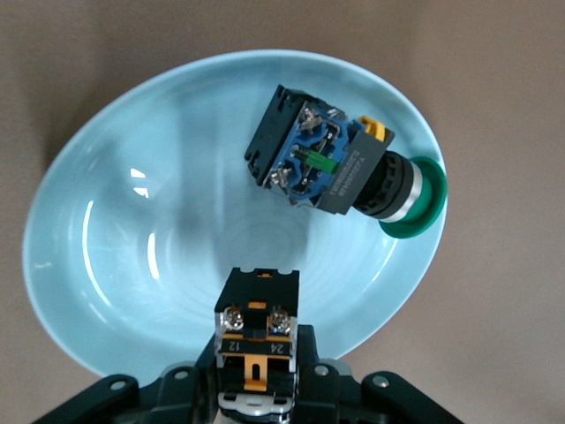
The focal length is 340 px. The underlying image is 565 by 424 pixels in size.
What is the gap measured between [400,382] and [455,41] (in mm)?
137

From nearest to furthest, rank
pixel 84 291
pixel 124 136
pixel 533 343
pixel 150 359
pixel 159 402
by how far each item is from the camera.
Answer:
1. pixel 159 402
2. pixel 124 136
3. pixel 84 291
4. pixel 150 359
5. pixel 533 343

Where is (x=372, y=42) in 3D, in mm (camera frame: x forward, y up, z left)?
(135, 68, -34)

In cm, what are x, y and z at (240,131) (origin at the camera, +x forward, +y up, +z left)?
(13.5, 3.3, 1.8)

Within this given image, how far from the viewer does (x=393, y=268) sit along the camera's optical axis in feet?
0.65

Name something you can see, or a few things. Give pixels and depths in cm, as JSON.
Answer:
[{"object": "green switch", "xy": [340, 168], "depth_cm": 12.1}, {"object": "orange switch", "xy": [259, 331], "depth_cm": 12.3}]

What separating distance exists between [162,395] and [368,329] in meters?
0.14

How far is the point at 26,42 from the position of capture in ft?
0.34

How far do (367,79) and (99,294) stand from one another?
0.481 feet

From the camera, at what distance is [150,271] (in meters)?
0.16

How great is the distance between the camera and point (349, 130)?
119 millimetres

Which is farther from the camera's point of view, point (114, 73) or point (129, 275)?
point (129, 275)

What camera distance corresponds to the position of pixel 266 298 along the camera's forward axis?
13.2 cm

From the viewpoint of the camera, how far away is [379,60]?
0.14 meters

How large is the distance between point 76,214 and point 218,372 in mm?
81

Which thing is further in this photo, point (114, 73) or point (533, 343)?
point (533, 343)

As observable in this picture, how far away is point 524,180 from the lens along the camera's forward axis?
0.669ft

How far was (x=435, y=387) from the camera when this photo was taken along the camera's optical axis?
0.33 metres
